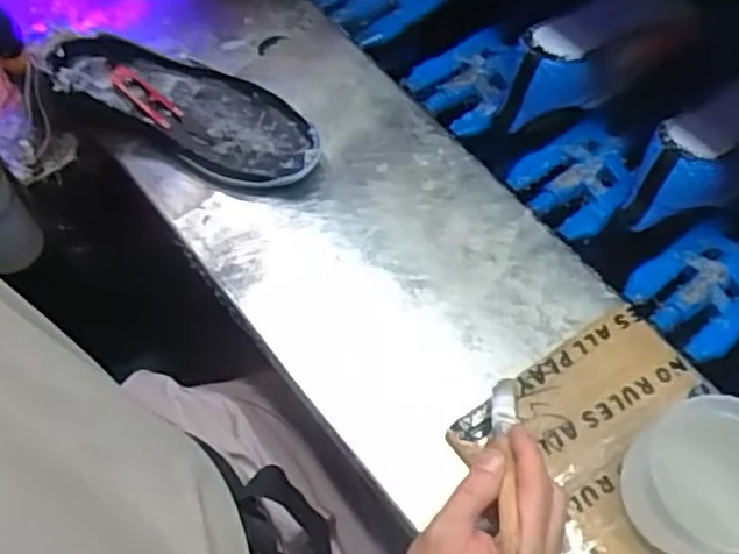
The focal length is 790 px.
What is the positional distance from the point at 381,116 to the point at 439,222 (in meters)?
0.116

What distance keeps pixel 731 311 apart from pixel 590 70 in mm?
236

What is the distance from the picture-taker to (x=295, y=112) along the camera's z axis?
26.47 inches

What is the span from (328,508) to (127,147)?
0.352 m

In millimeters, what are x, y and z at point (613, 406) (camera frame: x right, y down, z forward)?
(175, 93, 565)

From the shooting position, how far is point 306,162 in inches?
25.30

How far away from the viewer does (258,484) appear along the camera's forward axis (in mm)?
519

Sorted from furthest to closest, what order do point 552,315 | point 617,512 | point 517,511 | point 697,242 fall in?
point 697,242
point 552,315
point 617,512
point 517,511

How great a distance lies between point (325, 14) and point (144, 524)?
565 mm

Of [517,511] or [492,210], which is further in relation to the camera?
[492,210]

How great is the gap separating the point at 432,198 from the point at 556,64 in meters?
0.156

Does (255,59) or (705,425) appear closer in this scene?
(705,425)

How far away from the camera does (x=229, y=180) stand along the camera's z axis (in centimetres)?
65.0

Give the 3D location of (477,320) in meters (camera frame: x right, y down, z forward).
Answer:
(0.083, 0.034, 0.608)

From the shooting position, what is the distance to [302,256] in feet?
2.090

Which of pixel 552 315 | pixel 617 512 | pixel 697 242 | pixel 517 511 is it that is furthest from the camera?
pixel 697 242

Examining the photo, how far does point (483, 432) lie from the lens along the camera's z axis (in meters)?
0.564

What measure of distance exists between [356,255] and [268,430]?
189 millimetres

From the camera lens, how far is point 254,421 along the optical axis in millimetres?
708

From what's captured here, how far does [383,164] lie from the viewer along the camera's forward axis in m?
0.665

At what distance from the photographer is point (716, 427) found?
1.637ft

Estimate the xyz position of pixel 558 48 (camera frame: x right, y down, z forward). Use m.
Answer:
(0.159, -0.193, 0.665)

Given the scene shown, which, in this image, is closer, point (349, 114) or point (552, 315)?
point (552, 315)
